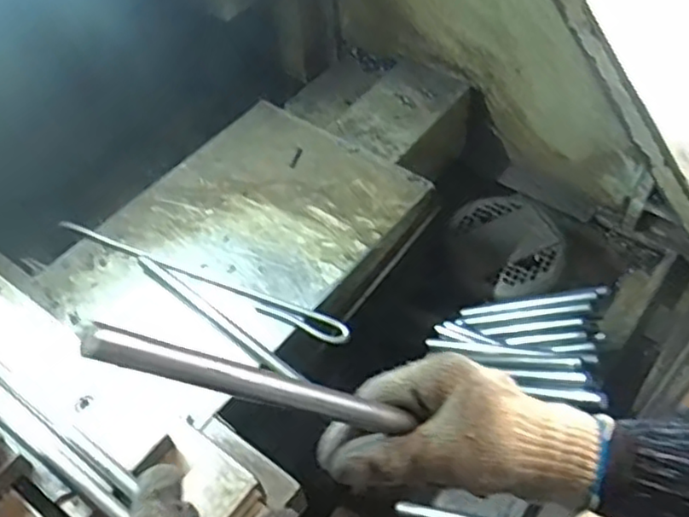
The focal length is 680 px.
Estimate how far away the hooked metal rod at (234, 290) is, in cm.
74.9
